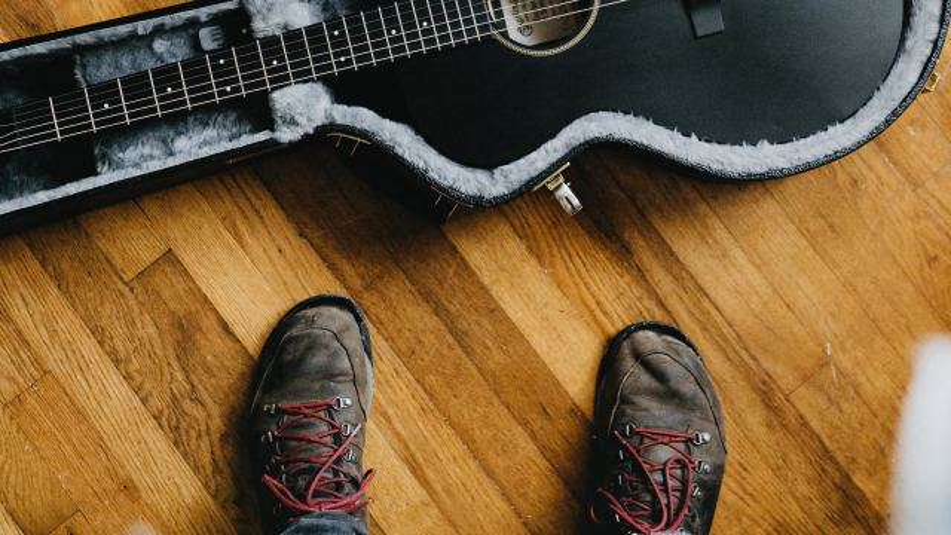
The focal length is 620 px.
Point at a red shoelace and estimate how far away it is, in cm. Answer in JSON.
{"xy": [324, 459], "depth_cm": 54.0}
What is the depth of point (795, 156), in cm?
49.1
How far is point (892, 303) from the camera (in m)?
0.577
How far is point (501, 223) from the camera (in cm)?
57.7
